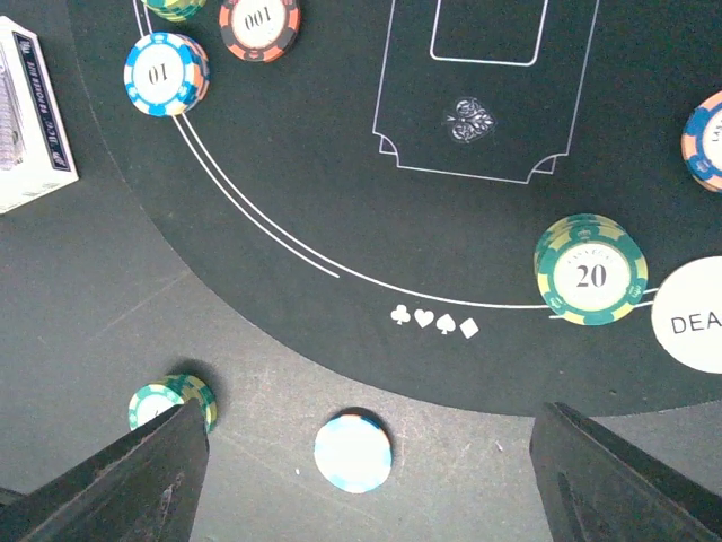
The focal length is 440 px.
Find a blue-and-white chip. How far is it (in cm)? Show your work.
Pixel: (352, 452)
Opposite edges: (325, 424), (383, 482)
Span in the image = sqrt((383 - 325)^2 + (482 - 424)^2) = 82 px
Real span: about 4.0 cm
Distance = focal length * real span / span in the image = 440 * 4.0 / 82 = 21.5 cm
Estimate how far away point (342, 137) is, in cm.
21.3
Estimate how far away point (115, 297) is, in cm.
25.8
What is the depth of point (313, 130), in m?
0.216
